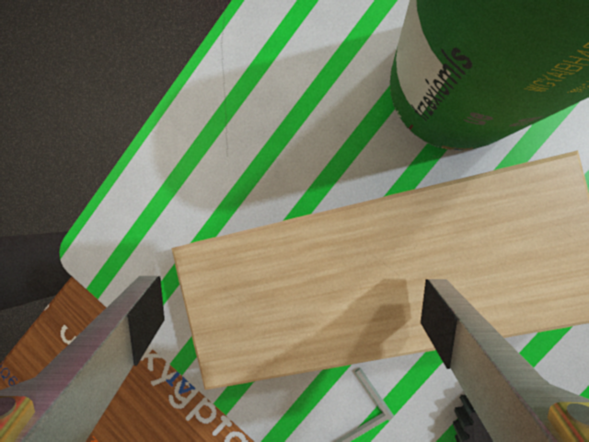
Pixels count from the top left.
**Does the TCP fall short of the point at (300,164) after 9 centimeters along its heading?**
No.

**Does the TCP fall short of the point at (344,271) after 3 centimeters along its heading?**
No.

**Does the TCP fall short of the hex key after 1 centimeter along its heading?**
Yes.

